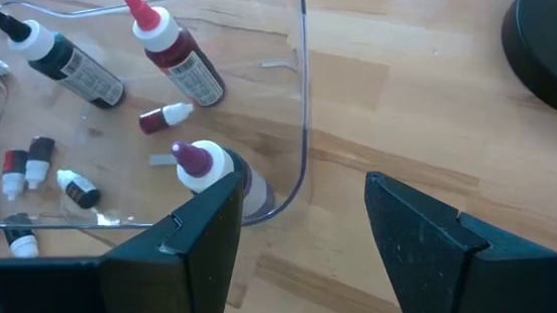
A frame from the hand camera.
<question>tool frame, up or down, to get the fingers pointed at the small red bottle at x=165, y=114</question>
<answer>To aim directly at the small red bottle at x=165, y=114, the end effector must shift, in its own frame, down.</answer>
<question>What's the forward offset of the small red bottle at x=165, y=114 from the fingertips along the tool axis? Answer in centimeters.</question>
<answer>About 18.9 cm along the axis.</answer>
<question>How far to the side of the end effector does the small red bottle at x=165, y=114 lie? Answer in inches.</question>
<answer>Roughly 4.5 in to the left for the small red bottle at x=165, y=114.</answer>
